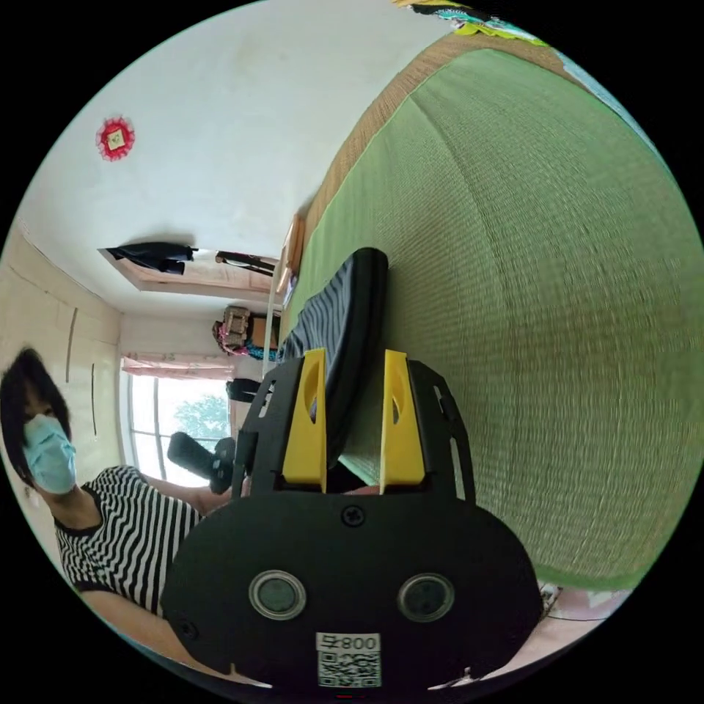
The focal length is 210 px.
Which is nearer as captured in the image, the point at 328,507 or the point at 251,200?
the point at 328,507

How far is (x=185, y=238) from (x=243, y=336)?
5.718 feet

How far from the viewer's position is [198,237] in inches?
44.48

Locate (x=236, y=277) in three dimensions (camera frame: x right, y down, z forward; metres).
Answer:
(-1.381, -0.936, 2.043)

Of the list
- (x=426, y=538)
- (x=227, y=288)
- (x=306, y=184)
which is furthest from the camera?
(x=227, y=288)

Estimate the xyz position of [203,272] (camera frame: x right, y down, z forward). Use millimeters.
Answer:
(-1711, -968, 1823)

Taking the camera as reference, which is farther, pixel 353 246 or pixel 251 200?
pixel 251 200

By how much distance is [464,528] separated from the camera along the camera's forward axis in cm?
4.1

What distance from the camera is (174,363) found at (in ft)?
9.363

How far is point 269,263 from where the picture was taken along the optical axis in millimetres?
1611

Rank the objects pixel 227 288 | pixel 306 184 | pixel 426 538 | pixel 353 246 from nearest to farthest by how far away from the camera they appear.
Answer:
pixel 426 538
pixel 353 246
pixel 306 184
pixel 227 288

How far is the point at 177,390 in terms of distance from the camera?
9.943 feet

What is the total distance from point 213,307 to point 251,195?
2.417 metres

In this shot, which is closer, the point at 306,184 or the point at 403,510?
the point at 403,510

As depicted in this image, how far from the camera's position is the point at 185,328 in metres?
2.964

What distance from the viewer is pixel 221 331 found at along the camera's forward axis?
2741 mm

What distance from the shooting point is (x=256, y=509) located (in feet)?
0.146

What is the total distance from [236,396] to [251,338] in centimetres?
121.7

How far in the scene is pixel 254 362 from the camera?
3.584 meters

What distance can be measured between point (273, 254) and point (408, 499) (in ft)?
6.052

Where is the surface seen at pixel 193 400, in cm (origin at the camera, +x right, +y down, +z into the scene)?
(-307.4, 76.5, 317.0)

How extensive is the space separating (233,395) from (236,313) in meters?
1.528

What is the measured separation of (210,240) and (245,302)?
1.463 metres
